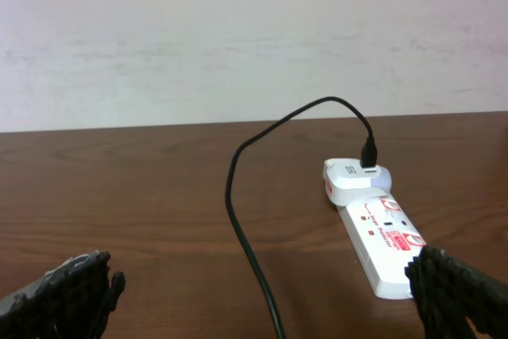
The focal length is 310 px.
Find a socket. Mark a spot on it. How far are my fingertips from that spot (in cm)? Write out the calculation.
Where the fingertips would meet: at (253, 280), depth ≈ 9.5 cm
Socket: at (380, 234), depth ≈ 30.3 cm
Ahead = object depth - fingertip depth = 30.3 - 9.5 = 20.8 cm
Right of the fingertips ≈ 12.6 cm
Down from the fingertips ≈ 3.2 cm
Total distance = √(ahead² + right² + down²) = √(20.8² + 12.6² + 3.2²) = 24.5 cm
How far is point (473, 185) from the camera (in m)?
0.414
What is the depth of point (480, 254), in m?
0.310
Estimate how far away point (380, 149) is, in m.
0.505
